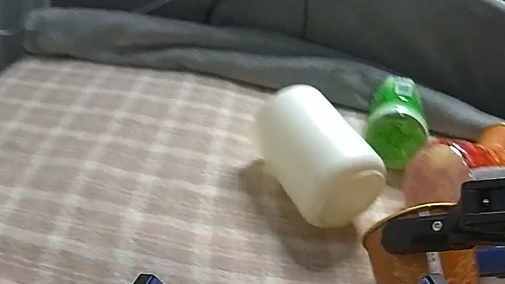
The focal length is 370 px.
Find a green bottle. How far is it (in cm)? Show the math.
Location: (396, 129)
Opposite edges: (368, 117), (428, 129)
Size in the image = √((428 − 368)² + (129 − 117)²) = 61 px
Real size ≈ 5.9 cm
Distance = focal length × real size ÷ size in the image = 370 × 5.9 ÷ 61 = 35.8 cm
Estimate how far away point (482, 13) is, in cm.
42.2
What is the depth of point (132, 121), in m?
0.321
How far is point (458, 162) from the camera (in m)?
0.270
